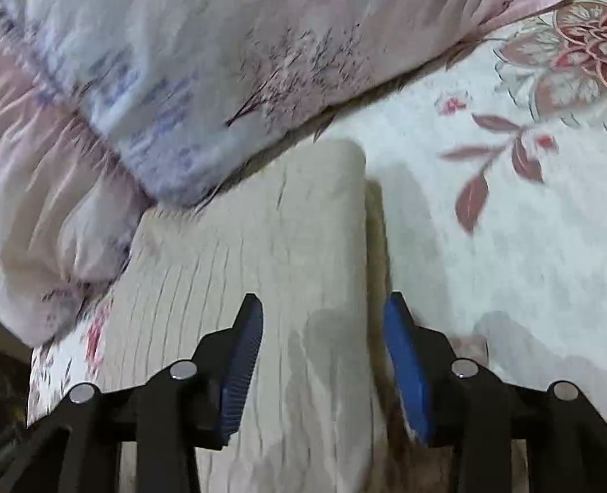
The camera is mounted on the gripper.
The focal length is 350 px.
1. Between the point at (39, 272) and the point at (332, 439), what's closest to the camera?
point at (332, 439)
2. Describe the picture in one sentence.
A black gripper with blue pads reaches toward a beige ribbed cloth item lying on a white floral sheet beside soft, flower-patterned bedding.
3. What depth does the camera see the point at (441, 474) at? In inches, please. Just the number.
4.8
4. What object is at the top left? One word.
Pillow
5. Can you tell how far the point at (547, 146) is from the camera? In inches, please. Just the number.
6.1
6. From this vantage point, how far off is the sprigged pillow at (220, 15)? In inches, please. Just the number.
8.2
